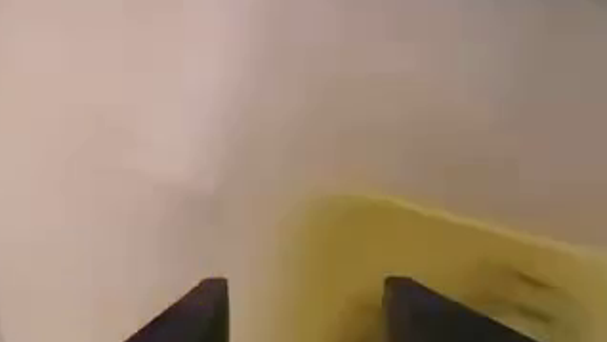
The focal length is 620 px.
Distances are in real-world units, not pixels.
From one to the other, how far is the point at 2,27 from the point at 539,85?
0.198m

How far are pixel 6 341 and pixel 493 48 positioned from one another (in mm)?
219

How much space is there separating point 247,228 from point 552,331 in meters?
0.119

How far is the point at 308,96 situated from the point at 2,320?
0.501 feet

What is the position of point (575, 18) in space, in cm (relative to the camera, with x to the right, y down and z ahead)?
(9.2, -5.2, 22.3)

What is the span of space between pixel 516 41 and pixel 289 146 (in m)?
0.087

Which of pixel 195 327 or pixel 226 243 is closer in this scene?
pixel 195 327

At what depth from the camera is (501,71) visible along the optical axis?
0.741ft

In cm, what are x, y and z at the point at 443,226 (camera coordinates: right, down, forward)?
(5.1, 2.1, 23.1)

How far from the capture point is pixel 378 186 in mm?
231

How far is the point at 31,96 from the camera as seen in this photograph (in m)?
0.232

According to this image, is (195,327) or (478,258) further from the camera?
(478,258)

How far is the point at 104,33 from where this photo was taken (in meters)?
0.230

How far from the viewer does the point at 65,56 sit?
0.231m

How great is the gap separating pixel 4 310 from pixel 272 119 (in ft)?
0.439

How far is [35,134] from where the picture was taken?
23.4 centimetres

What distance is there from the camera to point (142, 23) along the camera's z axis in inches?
9.02

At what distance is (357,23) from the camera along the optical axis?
226mm

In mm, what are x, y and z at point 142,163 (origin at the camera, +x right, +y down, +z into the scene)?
(-62, -3, 233)

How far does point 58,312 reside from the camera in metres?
0.239
